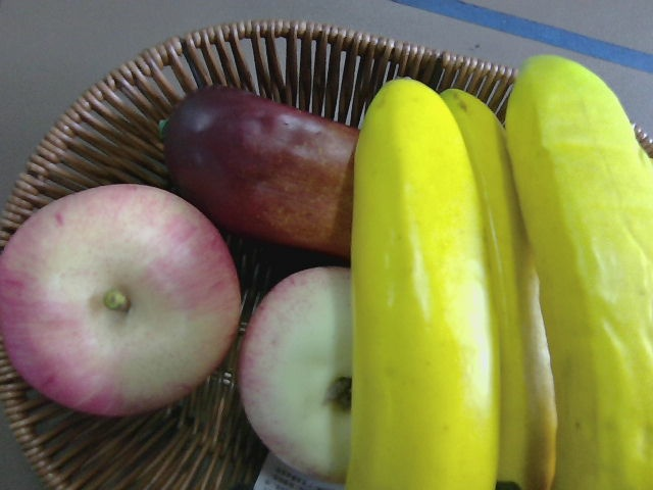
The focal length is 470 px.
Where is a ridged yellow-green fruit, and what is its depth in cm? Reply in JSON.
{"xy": [424, 380], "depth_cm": 12.2}
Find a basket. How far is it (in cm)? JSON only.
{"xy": [320, 68], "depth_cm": 20.6}
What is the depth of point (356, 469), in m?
0.131
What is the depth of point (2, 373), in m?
0.181
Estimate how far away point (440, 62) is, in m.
0.200
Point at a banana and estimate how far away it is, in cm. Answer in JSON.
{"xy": [526, 448], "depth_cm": 13.5}
